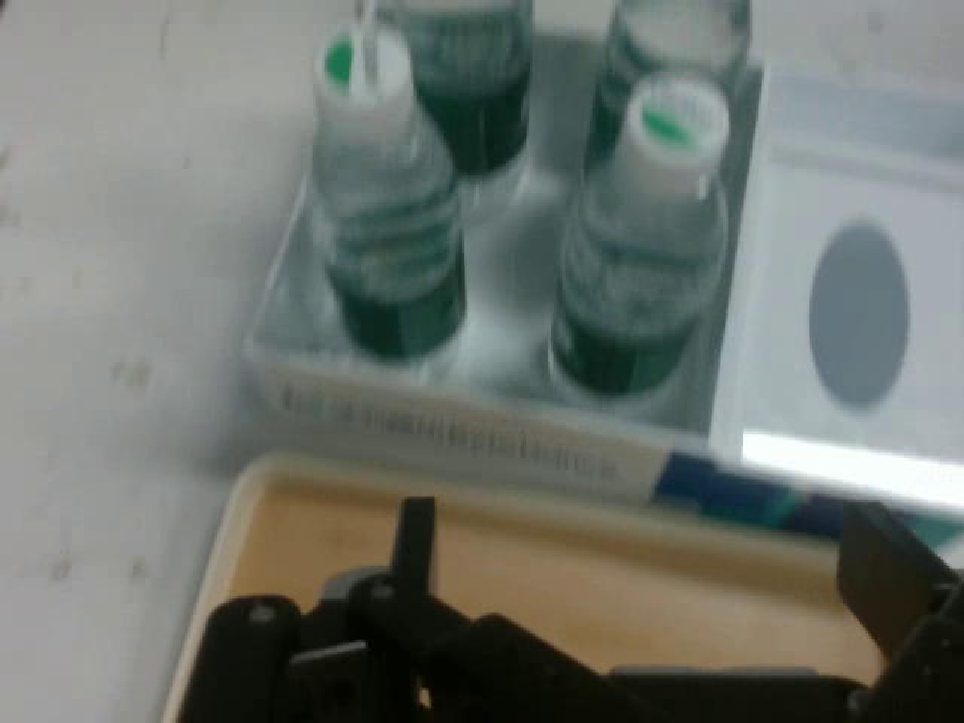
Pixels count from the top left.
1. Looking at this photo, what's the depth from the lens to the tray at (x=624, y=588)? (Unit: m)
0.407 metres
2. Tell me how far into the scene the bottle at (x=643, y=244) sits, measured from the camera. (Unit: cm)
31.0 centimetres
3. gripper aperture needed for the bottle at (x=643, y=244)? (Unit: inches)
2.2 inches
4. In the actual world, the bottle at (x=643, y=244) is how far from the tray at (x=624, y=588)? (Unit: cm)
17.1 centimetres
